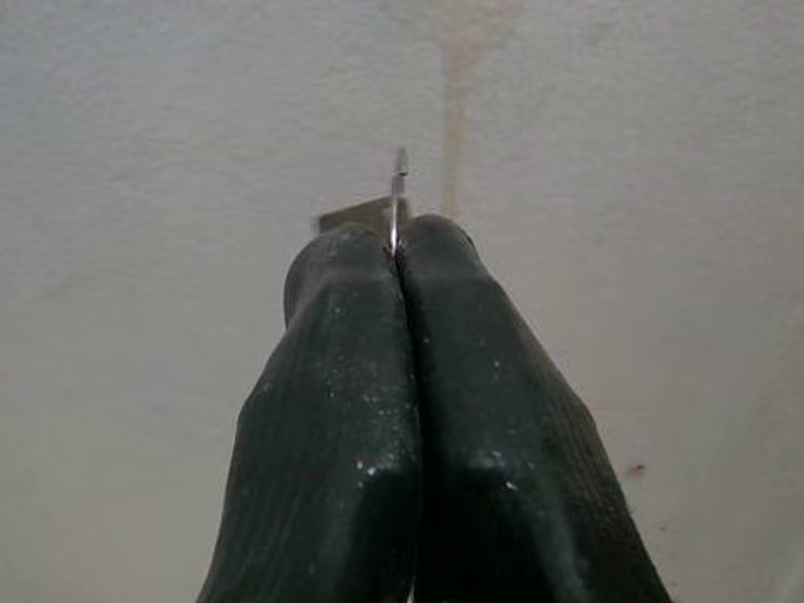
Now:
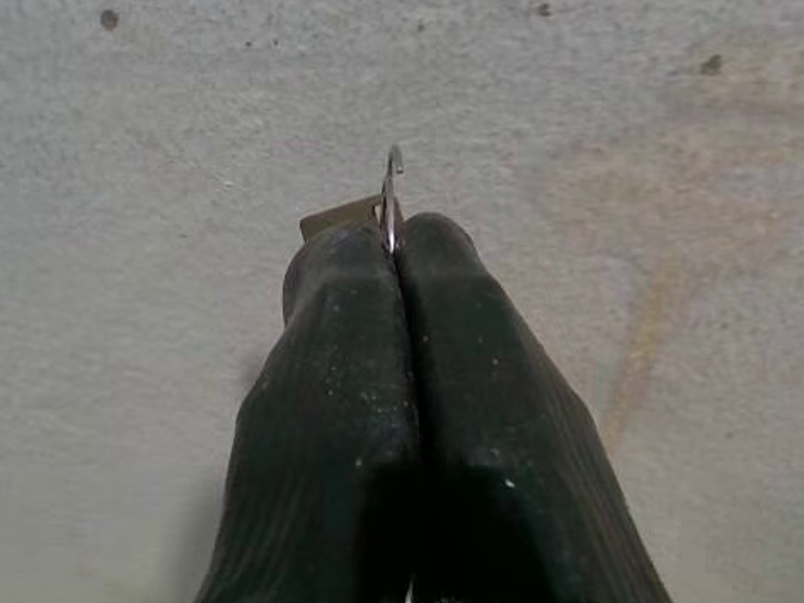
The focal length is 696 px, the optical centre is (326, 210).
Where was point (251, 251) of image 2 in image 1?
[244, 52]
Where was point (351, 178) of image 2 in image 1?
[294, 2]
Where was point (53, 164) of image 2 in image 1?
[140, 6]
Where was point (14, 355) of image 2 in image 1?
[106, 140]
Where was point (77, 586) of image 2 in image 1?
[133, 336]
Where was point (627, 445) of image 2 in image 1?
[460, 171]
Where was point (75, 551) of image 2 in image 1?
[133, 302]
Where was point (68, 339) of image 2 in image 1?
[140, 125]
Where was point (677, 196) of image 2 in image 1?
[454, 3]
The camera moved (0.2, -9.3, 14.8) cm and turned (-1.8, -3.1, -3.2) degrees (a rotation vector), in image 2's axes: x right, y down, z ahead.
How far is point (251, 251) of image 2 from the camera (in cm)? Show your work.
Match in image 1: (244, 52)
Lens distortion: small
With the camera's turn undone = (244, 52) rotated by (1.8, 3.1, 3.2) degrees = (291, 26)
Disparity in y = 26 - 251 = -225 px
Pixels from centre = 26 - 210 = -184 px
Depth = (focal length · move down - pixels from centre · move ahead) / disparity = (696 · (-9.3) - (-184) · 14.8) / (-225) = (-6472.8 - (-2723.2)) / (-225) = -3749.6 / (-225) = 16.7 cm
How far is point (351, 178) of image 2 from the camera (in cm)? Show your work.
Match in image 1: (294, 2)
Lens distortion: small
With the camera's turn undone = (294, 2) rotated by (1.8, 3.1, 3.2) degrees = (344, -22)
Disparity in y = -22 - 178 = -200 px
Pixels from centre = -22 - 210 = -232 px
Depth = (focal length · move down - pixels from centre · move ahead) / disparity = (696 · (-9.3) - (-232) · 14.8) / (-200) = (-6472.8 - (-3433.6)) / (-200) = -3039.2 / (-200) = 15.2 cm
